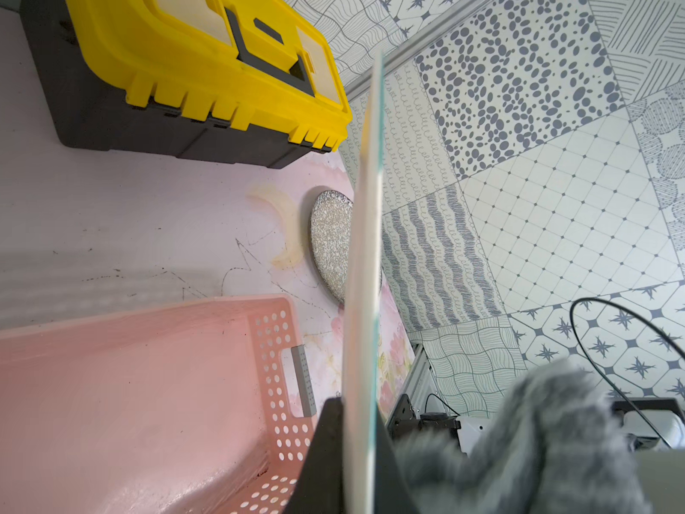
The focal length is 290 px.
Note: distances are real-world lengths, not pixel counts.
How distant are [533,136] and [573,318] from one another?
410mm

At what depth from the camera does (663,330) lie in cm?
60.0

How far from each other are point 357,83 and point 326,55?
1.103 ft

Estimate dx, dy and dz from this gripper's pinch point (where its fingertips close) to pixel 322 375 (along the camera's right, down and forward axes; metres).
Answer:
(-0.036, 0.137, 0.393)

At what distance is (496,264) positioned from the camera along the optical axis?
73.7cm

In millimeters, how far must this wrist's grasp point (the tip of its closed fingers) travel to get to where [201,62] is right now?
273

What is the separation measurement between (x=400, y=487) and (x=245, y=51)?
1.126 ft

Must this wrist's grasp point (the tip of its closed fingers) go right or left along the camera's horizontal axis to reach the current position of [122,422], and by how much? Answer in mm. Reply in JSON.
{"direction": "left", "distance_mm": 203}

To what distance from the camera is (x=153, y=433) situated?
288 mm

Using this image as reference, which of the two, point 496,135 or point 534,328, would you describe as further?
point 534,328

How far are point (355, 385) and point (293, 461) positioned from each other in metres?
0.366

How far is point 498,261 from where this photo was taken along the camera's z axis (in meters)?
0.733

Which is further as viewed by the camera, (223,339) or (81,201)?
(223,339)

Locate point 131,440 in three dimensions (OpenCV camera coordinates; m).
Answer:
(-0.194, 0.158, 0.273)

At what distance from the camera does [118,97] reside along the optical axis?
23.8cm

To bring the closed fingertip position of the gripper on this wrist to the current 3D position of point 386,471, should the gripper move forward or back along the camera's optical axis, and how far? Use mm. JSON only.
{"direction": "back", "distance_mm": 31}

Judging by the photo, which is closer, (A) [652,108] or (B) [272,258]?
(B) [272,258]

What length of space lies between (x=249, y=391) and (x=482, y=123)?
71.7 centimetres

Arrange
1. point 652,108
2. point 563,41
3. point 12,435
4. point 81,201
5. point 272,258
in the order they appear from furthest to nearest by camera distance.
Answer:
point 563,41 > point 652,108 > point 272,258 > point 81,201 > point 12,435

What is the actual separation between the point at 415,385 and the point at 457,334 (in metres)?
0.186

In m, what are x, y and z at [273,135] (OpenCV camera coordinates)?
(-0.090, -0.149, 0.378)

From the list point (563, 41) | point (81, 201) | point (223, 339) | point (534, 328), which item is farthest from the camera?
point (534, 328)

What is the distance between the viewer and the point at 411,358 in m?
0.802

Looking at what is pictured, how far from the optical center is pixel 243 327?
39.8cm

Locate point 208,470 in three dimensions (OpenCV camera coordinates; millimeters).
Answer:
(-143, 214, 317)

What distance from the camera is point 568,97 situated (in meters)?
0.589

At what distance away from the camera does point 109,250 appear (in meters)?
0.300
